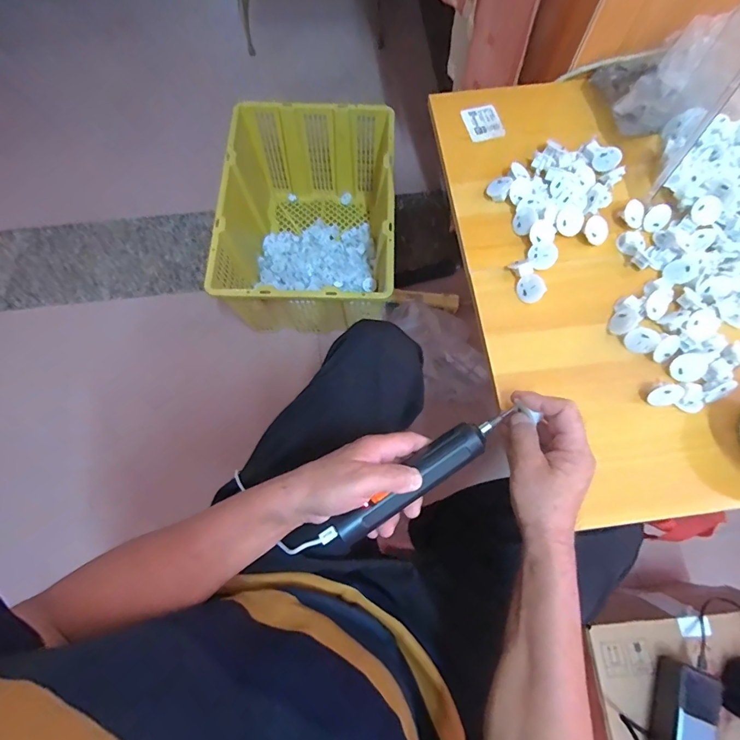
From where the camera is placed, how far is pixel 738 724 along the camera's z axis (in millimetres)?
571

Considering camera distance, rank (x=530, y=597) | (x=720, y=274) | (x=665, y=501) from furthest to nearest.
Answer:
(x=720, y=274) > (x=665, y=501) > (x=530, y=597)

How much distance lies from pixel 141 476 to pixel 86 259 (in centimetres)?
63.4

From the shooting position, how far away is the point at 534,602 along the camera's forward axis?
1.132ft

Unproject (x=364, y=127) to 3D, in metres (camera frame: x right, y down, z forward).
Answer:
(-0.012, -0.561, 0.972)

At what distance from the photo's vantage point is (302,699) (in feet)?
0.96

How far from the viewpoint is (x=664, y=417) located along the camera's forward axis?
1.461 ft

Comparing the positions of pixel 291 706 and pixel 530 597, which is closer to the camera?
pixel 291 706

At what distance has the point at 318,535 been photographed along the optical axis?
38.3cm

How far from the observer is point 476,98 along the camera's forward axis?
59.9 cm

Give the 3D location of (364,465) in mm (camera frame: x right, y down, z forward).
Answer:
(-5, 82, 360)

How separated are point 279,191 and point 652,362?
966 mm

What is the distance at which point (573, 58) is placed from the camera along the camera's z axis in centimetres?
58.5

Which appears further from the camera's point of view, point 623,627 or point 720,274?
point 623,627

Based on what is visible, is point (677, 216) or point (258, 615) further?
point (677, 216)

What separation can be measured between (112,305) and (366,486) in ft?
3.20

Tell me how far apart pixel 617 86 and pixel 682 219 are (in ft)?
0.77

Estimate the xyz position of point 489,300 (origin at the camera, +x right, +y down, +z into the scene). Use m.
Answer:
(0.140, -0.082, 0.491)

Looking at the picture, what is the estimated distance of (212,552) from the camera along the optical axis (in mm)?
350

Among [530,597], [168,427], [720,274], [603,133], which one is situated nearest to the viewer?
[530,597]

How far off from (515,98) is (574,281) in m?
0.31

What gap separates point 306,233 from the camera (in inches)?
42.21

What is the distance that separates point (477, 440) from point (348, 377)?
0.499 feet
